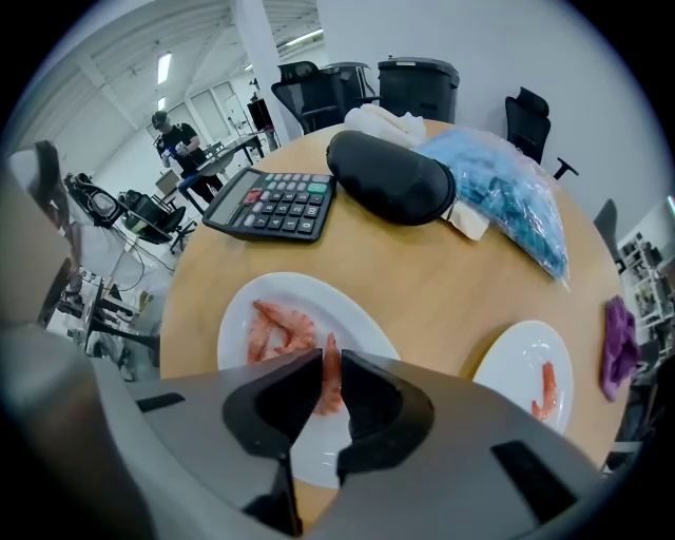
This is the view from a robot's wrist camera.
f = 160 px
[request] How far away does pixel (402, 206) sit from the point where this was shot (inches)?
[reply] 4.7
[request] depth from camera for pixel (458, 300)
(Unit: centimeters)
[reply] 11.4
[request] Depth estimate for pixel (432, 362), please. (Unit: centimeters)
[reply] 9.8
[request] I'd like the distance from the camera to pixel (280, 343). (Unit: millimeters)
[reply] 114
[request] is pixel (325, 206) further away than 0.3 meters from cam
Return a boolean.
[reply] False
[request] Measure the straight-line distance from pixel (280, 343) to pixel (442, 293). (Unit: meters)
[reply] 0.139
